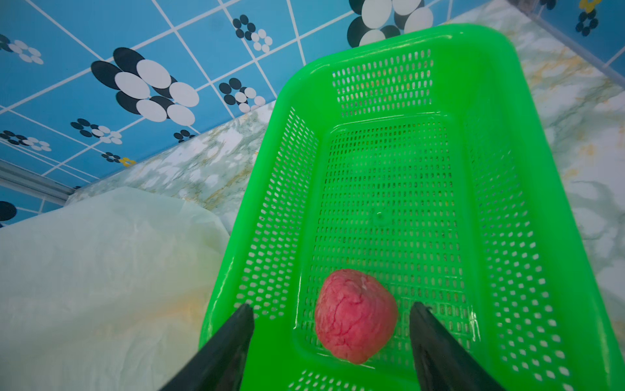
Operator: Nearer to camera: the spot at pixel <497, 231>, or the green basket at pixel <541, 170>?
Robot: The green basket at pixel <541, 170>.
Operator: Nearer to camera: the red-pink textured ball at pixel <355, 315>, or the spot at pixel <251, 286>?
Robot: The red-pink textured ball at pixel <355, 315>.
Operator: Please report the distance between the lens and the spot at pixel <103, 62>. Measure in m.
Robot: 0.405 meters.
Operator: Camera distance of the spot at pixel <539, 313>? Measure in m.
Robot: 0.143 meters.
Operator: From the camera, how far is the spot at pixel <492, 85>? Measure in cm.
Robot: 21.2 centimeters.
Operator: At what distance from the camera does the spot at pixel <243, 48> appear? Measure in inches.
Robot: 16.4 inches.
